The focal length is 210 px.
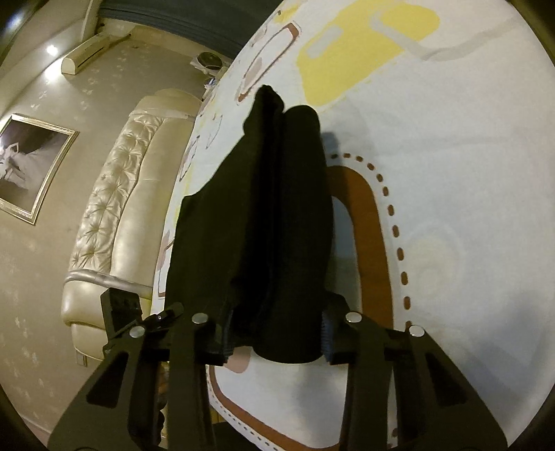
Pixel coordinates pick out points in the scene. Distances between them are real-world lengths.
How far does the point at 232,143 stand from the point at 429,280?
14.98 inches

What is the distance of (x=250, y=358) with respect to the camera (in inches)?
6.43

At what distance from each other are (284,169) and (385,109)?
8.3 centimetres

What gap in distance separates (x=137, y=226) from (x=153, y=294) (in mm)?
370

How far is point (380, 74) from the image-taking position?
0.397ft

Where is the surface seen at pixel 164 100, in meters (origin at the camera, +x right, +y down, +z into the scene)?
(-0.901, -0.983, 1.319)

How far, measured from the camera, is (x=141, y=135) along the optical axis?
118.3 centimetres

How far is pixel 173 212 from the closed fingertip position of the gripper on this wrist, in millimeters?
888

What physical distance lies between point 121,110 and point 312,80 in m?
2.05

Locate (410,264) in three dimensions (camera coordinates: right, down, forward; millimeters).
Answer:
(63, 19, 86)

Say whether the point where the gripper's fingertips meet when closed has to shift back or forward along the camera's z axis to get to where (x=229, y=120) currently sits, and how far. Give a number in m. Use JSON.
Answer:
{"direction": "forward", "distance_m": 0.340}

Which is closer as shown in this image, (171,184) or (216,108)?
(216,108)

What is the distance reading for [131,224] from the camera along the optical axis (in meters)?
0.95

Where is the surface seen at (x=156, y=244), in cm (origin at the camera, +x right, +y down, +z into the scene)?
(-63.3, 10.7, 98.7)

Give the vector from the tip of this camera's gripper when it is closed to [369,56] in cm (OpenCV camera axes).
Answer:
(8.1, -18.6, 0.4)

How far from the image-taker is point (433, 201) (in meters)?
0.08

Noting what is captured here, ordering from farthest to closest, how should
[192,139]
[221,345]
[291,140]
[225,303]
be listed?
[192,139] → [291,140] → [225,303] → [221,345]

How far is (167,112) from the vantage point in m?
1.30

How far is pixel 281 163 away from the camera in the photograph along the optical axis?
118mm

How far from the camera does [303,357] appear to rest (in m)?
0.09

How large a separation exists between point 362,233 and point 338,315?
5.2 centimetres

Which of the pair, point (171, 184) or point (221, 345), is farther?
point (171, 184)

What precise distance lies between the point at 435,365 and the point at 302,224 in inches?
3.45

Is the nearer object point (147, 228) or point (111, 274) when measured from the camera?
point (111, 274)

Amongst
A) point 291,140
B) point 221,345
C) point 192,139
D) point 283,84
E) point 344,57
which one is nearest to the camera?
point 221,345

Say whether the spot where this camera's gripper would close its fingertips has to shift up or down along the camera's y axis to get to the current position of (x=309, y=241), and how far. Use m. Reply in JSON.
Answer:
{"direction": "up", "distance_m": 0.028}

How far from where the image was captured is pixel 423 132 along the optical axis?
9.1 cm
